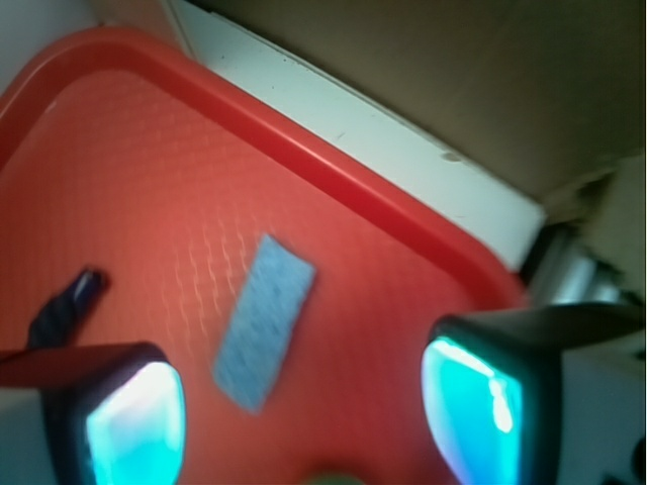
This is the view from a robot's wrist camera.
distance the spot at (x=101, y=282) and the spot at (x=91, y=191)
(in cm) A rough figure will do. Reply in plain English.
Straight-line distance, the spot at (x=101, y=282) to the spot at (x=91, y=191): 5 centimeters.

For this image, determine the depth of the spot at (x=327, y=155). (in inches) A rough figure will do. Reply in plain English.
Measured from the camera, the spot at (x=327, y=155) is 6 inches away.

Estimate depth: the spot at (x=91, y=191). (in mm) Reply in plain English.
In this image, the depth of the spot at (x=91, y=191) is roughly 169 millimeters.

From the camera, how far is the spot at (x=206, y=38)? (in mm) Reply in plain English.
The z-distance from the camera to the spot at (x=206, y=38) is 187 millimeters.

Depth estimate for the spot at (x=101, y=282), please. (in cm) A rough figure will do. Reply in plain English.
The range from the camera to the spot at (x=101, y=282) is 16 centimeters.

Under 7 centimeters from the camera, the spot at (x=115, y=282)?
No.

